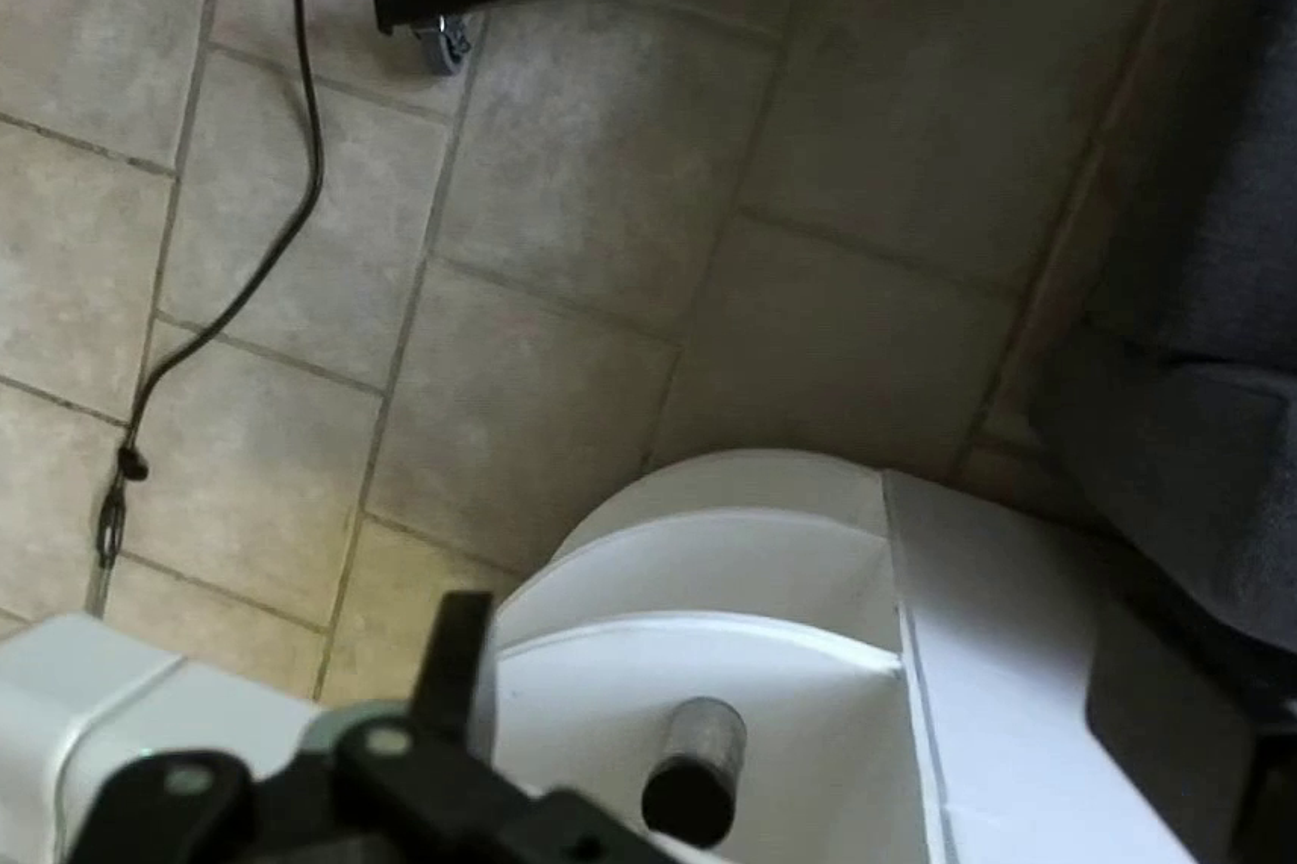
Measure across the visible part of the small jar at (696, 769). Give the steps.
Physical size ≈ 3.9 cm
Endpoints: (661, 757), (738, 784)
Size in pixels = √((738 - 661)² + (784 - 757)²) = 82 px
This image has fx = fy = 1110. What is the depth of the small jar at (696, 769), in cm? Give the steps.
Depth = focal length · physical size / size in pixels = 1110 · 3.9 / 82 = 52.8 cm
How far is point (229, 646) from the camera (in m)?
1.337
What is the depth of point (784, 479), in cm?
98.2
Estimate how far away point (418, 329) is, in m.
1.178
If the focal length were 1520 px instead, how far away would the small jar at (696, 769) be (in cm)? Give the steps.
Depth = focal length · physical size / size in pixels = 1520 · 3.9 / 82 = 72.3 cm
